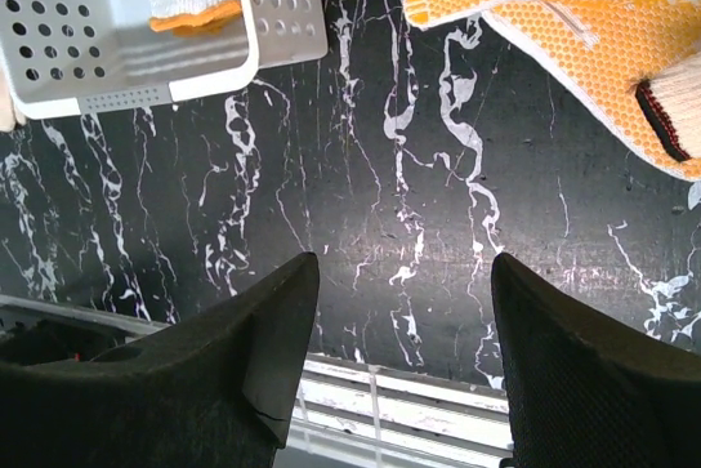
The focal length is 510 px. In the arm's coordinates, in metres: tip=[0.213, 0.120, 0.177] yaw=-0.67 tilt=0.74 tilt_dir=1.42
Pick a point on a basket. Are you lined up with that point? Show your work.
Basket: at (81, 50)
Going straight down, the gripper lands at: (526, 170)
Error right in the image ≈ -0.321 m
Error up in the image ≈ 0.071 m
Image right, in the arm's axes = (cos(yaw), sin(yaw)) = (cos(-0.67), sin(-0.67)) = (0.784, -0.621)
Image up, in the arm's axes = (-sin(yaw), cos(yaw)) = (0.621, 0.784)
Move = error right · image right + error up · image up = -0.321 · (0.784, -0.621) + 0.071 · (0.621, 0.784) = (-0.208, 0.255) m
Target = tip + move = (0.213, 0.120) + (-0.208, 0.255) = (0.005, 0.375) m
Length of the move = √((-0.208)² + 0.255²) = 0.329 m
Lined up (within 0.02 m)? 0.329 ≥ 0.02, so no
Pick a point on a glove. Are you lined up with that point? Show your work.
Glove: at (599, 47)
Going straight down, the gripper lands at: (526, 170)
Error right in the image ≈ 0.036 m
Error up in the image ≈ 0.068 m
Image right, in the arm's axes = (cos(yaw), sin(yaw)) = (cos(-0.67), sin(-0.67)) = (0.784, -0.621)
Image up, in the arm's axes = (-sin(yaw), cos(yaw)) = (0.621, 0.784)
Move = error right · image right + error up · image up = 0.036 · (0.784, -0.621) + 0.068 · (0.621, 0.784) = (0.070, 0.031) m
Target = tip + move = (0.213, 0.120) + (0.070, 0.031) = (0.283, 0.151) m
Length of the move = √(0.070² + 0.031²) = 0.077 m
Lined up (within 0.02 m)? 0.077 ≥ 0.02, so no
